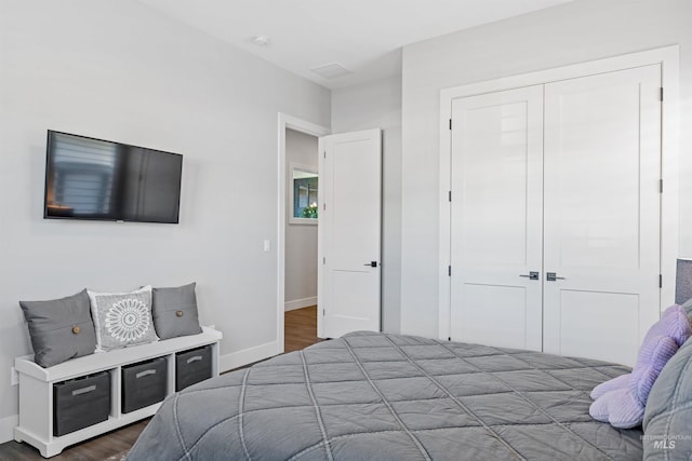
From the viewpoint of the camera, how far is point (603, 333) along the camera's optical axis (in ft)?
10.4

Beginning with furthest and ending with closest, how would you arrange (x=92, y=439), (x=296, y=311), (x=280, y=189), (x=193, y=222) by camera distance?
1. (x=296, y=311)
2. (x=280, y=189)
3. (x=193, y=222)
4. (x=92, y=439)

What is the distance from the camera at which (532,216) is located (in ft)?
11.3

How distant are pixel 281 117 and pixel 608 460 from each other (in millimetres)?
4134

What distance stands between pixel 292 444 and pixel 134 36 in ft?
10.5

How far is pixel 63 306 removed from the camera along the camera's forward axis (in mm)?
2654

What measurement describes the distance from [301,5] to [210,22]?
820 mm

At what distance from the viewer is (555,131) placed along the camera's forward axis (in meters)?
3.35

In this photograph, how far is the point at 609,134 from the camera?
10.3 feet

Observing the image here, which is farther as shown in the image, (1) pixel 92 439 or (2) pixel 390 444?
(1) pixel 92 439

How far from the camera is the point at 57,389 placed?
245 cm

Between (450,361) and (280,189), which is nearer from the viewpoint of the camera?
(450,361)

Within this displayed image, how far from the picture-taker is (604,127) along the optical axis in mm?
3166

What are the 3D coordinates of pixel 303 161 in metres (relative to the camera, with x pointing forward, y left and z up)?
(7.31, 0.71, 1.15)

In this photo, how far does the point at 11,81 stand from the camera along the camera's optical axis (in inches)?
103

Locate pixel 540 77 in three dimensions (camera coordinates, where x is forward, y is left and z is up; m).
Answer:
(3.41, -1.50, 1.19)

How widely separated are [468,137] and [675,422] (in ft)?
9.78

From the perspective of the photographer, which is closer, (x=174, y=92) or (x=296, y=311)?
(x=174, y=92)

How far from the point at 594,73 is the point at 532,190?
0.93 m

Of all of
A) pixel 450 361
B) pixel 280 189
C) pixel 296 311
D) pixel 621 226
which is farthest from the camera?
pixel 296 311

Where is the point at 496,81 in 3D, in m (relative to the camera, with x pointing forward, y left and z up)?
(3.59, -1.23, 1.22)

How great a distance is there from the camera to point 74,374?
249 cm

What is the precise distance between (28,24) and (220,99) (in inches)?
59.1
